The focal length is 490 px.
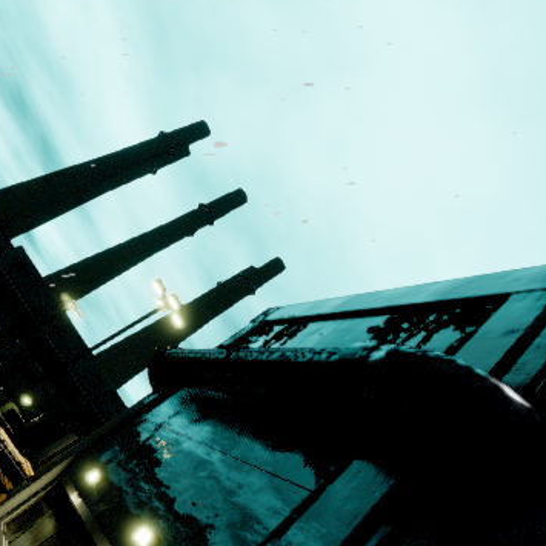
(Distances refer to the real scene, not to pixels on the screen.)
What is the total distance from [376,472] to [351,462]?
82 centimetres

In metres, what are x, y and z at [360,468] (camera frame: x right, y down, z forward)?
(1.17, 2.54, 6.31)

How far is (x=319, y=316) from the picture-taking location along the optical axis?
1428 centimetres

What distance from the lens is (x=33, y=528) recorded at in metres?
11.6

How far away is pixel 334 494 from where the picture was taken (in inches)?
241

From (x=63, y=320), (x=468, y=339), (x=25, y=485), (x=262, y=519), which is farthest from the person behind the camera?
(x=63, y=320)

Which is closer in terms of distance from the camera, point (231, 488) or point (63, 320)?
point (231, 488)

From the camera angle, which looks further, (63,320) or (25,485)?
(63,320)

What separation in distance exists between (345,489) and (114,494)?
639 cm

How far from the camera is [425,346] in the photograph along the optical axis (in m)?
9.10

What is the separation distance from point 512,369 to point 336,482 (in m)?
3.01

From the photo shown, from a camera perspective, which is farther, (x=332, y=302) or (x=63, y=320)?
(x=63, y=320)

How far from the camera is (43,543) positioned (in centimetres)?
1048

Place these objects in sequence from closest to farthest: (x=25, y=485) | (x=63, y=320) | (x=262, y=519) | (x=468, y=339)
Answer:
(x=262, y=519)
(x=468, y=339)
(x=25, y=485)
(x=63, y=320)

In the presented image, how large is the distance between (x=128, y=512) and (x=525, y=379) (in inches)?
291

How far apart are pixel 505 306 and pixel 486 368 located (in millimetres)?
1960

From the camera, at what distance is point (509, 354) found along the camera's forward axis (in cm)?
695

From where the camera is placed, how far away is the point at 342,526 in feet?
18.0

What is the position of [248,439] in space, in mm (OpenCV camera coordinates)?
(-417, 3197, 9528)

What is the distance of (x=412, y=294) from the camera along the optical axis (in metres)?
11.4

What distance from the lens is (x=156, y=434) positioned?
12.7m

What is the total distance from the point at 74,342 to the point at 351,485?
167 ft

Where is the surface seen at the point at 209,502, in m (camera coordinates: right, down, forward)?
(-0.97, 3.72, 8.08)
